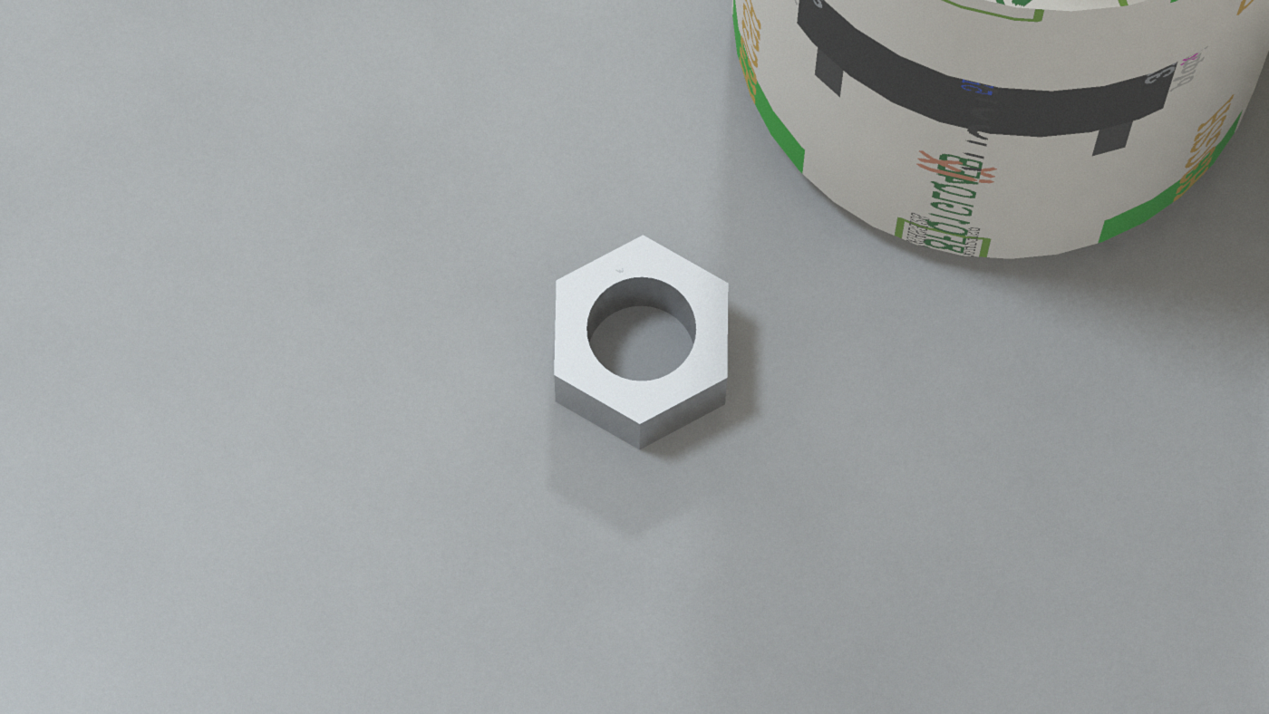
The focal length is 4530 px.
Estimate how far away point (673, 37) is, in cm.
70.3
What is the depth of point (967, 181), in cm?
65.6
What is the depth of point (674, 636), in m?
0.67
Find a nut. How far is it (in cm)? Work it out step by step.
Location: (650, 286)
Edge pixels: (638, 448), (643, 236)
Size in the image = sqrt((643 - 638)**2 + (448 - 236)**2) = 212 px
Actual size ~ 3.2 cm
Depth = focal length * actual size / size in the image = 4530 * 3.2 / 212 = 68.4 cm
